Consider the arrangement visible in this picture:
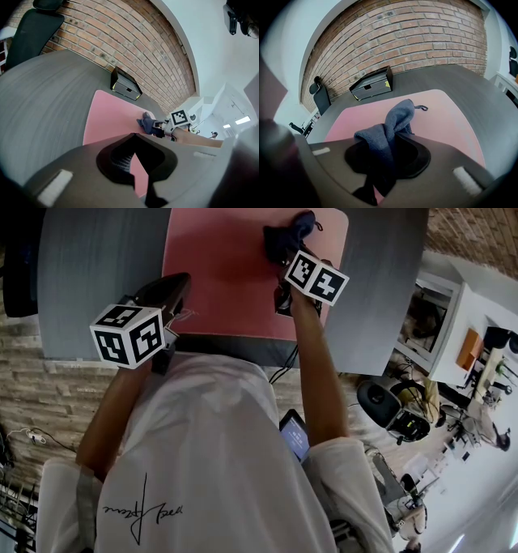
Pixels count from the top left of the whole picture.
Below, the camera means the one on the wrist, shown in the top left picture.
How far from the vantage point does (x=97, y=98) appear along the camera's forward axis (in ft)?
0.832

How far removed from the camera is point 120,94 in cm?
40.2

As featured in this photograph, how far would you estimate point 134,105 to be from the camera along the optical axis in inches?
16.41

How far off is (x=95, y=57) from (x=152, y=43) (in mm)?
491

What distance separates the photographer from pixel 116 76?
368 millimetres

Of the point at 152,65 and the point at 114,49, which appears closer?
the point at 114,49

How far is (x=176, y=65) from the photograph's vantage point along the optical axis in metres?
0.573

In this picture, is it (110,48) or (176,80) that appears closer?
(110,48)

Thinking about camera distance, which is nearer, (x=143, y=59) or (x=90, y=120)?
(x=90, y=120)

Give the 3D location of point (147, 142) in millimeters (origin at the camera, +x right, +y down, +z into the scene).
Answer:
(22, 49, 75)

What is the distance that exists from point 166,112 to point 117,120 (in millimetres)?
1257

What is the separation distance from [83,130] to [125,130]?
0.464ft

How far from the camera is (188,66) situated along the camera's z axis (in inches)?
23.14

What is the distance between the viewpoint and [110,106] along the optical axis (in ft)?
0.904

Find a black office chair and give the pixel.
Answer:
[34, 29]

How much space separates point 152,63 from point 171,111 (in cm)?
111.4

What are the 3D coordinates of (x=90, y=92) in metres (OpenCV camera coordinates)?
(-0.160, -0.046, 0.249)

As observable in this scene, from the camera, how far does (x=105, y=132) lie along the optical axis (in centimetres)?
18.3
